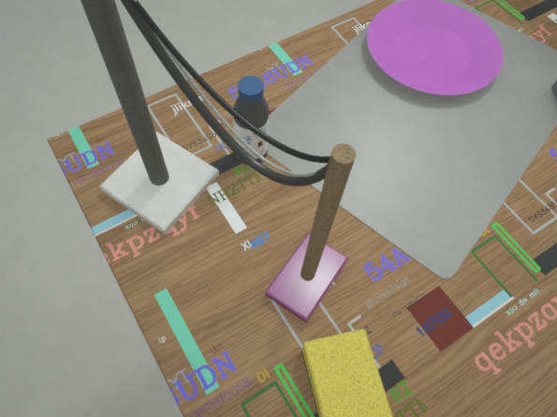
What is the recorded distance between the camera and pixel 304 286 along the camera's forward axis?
21.07 inches

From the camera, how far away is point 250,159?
1.343 feet

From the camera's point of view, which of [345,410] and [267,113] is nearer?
[345,410]

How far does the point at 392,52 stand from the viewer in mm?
738

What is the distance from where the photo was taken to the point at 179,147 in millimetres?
621

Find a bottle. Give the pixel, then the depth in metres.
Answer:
(252, 112), 0.538 metres

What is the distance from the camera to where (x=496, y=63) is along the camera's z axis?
721mm

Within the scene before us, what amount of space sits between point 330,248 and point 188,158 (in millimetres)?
226

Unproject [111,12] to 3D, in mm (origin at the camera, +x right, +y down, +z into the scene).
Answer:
(-135, -159, 364)

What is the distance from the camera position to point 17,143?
1543 mm

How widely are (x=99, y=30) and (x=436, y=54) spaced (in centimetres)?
55.9

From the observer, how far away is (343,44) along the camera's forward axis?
29.59 inches

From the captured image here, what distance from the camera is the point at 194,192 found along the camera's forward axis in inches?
23.18

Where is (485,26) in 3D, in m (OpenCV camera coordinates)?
(0.343, -0.303, 0.760)

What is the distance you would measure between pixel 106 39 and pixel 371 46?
0.47 m

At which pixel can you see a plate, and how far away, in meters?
[434, 46], 0.751 meters

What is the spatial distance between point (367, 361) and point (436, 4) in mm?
622
